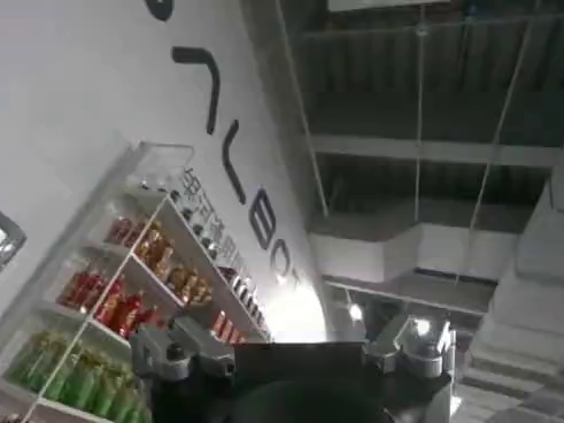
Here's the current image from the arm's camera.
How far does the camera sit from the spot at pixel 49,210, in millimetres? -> 1700 millimetres.
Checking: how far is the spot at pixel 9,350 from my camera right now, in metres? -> 1.512 metres.
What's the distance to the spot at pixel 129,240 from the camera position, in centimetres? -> 179.6 centimetres.
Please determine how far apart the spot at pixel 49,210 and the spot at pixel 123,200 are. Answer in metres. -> 0.369 metres.
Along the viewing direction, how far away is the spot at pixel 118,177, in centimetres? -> 201.9 centimetres.
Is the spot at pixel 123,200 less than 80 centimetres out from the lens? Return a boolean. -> False
